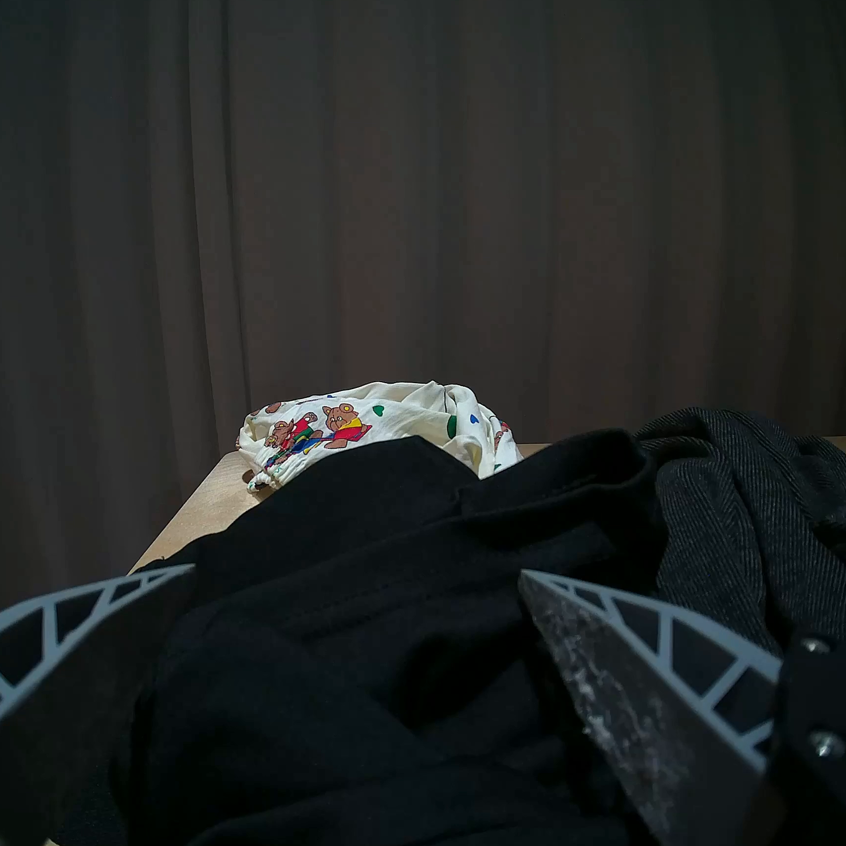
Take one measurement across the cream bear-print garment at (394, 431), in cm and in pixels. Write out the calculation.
Physical size ≈ 23.8 cm
Edges: (236, 440), (507, 426)
Size in pixels = √((507 − 236)² + (440 − 426)²) = 271 px
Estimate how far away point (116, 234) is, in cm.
96.6
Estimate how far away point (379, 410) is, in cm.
33.2
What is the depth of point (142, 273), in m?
0.987
